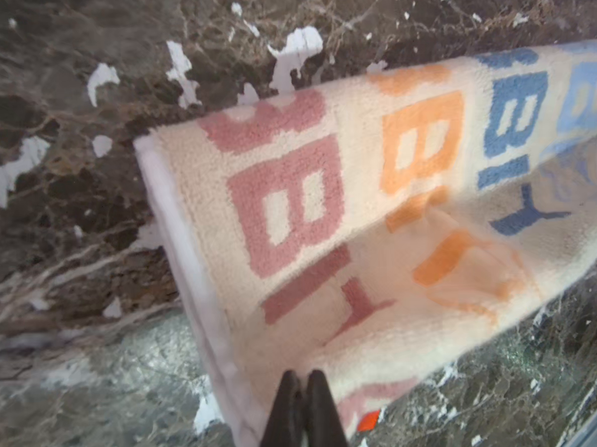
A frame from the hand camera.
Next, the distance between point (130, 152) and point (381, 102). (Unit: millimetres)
Approximately 88 mm
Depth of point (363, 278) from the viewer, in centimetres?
Approximately 13.7 cm
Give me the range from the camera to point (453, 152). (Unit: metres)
Approximately 0.148 m
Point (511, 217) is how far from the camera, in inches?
Approximately 6.7 in
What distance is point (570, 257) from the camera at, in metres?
Approximately 0.151 m
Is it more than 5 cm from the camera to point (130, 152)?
Yes
